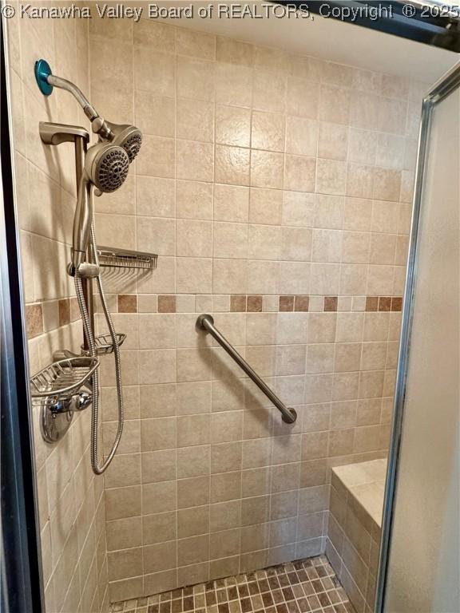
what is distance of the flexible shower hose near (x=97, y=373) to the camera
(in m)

roughly 0.898 m

